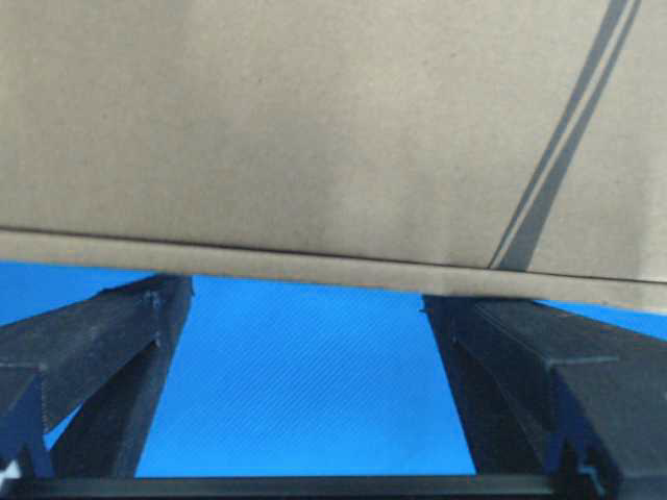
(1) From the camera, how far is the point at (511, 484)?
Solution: 3.4 in
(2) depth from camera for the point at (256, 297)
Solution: 8.3 in
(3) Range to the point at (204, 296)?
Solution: 8.3 in
